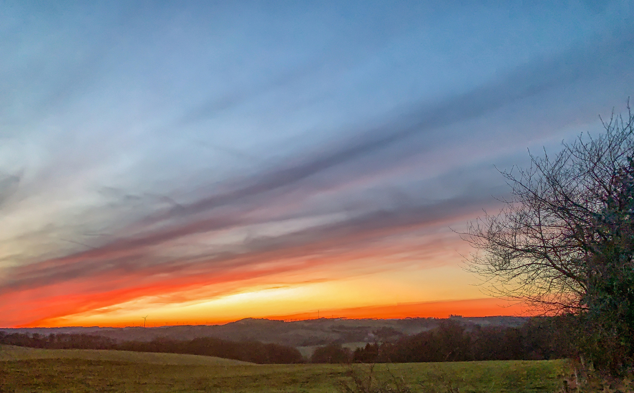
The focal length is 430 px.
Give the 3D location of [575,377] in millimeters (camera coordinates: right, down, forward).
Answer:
(9622, 6742, 15922)

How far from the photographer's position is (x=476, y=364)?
31031 mm

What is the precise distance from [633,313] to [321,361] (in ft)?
202

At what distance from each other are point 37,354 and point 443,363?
38294 millimetres

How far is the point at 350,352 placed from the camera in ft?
197

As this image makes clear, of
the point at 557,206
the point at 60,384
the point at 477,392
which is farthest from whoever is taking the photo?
the point at 60,384

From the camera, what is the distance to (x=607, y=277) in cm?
1270

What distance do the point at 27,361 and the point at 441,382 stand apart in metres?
33.2

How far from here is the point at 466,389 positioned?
20.0 meters

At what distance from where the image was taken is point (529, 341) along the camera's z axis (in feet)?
151

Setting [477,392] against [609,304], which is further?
[477,392]

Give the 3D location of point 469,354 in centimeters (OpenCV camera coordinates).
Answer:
(1981, 2049, 5541)

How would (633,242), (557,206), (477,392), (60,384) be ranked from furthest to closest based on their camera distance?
(60,384) → (477,392) → (557,206) → (633,242)

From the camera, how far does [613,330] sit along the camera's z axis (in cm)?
1312

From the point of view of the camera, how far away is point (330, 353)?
6712cm

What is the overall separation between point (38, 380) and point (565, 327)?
102ft

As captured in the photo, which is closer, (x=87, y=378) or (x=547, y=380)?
(x=547, y=380)

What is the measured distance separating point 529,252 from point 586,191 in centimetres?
282

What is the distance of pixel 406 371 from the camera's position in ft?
93.9

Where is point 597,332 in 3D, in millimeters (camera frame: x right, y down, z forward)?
(8854, 4301, 13492)

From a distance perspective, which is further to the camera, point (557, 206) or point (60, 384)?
point (60, 384)

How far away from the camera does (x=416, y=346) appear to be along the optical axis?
6069cm

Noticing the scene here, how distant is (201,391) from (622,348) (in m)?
21.2
